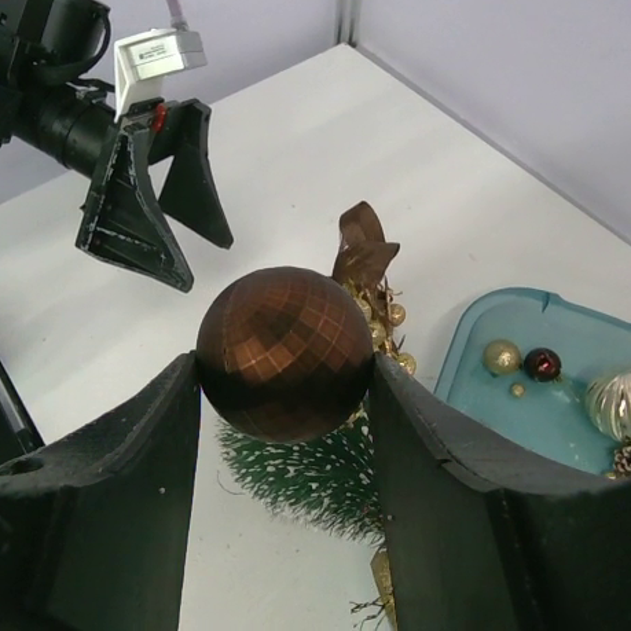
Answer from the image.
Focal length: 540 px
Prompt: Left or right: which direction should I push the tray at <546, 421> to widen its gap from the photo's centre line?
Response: Right.

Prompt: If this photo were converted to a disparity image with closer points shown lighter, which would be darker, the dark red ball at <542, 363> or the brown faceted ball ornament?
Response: The dark red ball.

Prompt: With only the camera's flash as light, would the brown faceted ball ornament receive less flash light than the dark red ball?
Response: No.

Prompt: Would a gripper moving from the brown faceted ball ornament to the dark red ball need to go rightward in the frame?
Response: Yes.

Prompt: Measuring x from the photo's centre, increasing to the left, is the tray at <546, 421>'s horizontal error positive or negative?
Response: Negative.

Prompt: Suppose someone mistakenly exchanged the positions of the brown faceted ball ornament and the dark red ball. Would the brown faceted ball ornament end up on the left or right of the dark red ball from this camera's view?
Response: Right.

